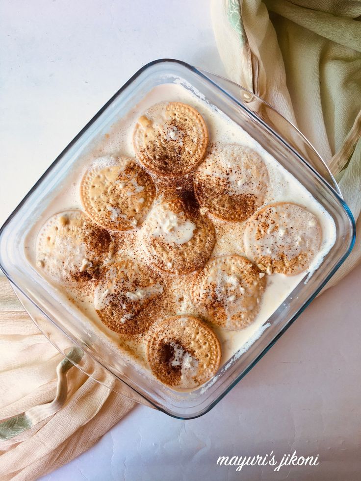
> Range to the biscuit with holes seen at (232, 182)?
48.3 cm
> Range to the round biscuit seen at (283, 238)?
48.2 cm
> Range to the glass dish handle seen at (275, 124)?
49.3 cm
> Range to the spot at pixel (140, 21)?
52.2 cm
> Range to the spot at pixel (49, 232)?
49.2 cm
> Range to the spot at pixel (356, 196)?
49.8 cm
